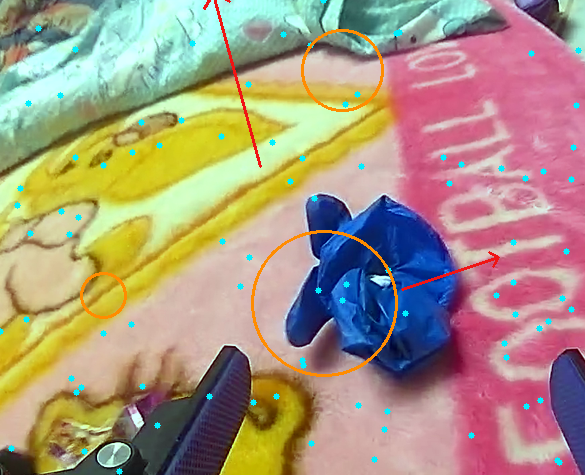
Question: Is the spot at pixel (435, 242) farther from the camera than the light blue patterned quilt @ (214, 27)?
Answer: no

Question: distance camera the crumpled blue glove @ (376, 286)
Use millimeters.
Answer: It's roughly 180 millimetres from the lens.

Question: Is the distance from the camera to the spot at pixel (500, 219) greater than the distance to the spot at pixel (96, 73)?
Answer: no

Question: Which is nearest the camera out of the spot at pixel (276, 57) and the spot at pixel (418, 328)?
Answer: The spot at pixel (418, 328), I think.

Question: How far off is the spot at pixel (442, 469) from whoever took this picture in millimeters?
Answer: Around 151 millimetres.

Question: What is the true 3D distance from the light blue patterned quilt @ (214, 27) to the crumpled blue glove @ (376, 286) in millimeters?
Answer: Best guess: 396 millimetres.

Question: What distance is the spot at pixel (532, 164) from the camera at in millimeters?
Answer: 247 millimetres, roughly.

